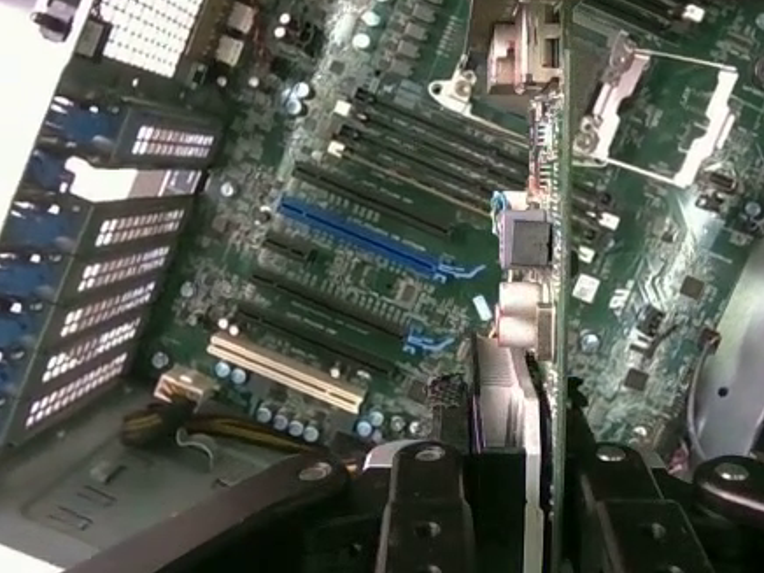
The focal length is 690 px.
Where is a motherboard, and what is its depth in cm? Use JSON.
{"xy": [332, 304], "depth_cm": 37.2}
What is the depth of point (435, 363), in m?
0.374
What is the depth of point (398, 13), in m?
0.366
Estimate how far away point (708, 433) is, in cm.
39.2
